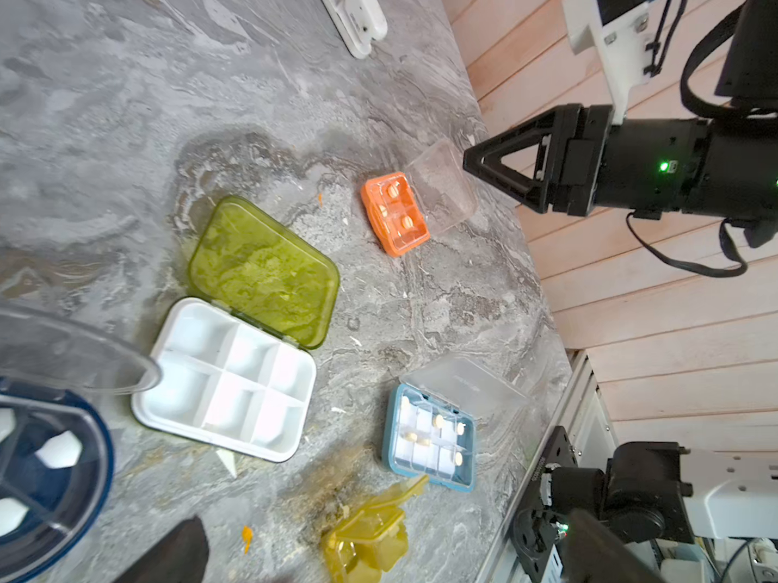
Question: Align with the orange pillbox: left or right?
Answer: It's right for the orange pillbox.

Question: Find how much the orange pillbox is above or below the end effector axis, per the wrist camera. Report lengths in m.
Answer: Jog 0.018 m up.

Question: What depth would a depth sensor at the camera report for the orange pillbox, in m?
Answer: 0.344 m, roughly.

